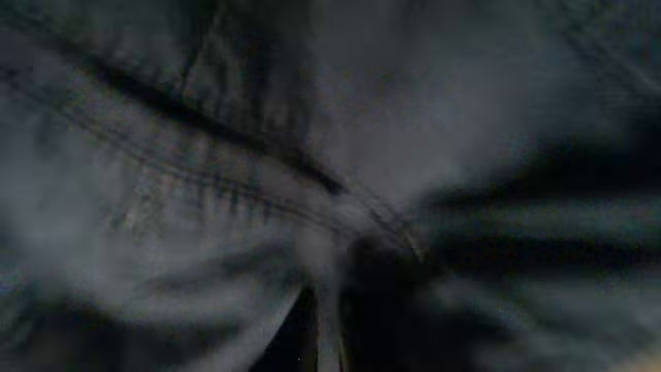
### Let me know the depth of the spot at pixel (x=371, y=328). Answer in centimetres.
Approximately 7.0 cm

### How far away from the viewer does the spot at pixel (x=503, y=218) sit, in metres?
Approximately 0.098 m

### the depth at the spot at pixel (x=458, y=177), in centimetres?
Approximately 9.3 cm

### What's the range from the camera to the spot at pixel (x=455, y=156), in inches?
Approximately 3.6 in

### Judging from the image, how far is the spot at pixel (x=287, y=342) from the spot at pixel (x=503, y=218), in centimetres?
Approximately 7.1 cm

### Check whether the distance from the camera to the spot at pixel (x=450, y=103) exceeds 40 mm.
Yes

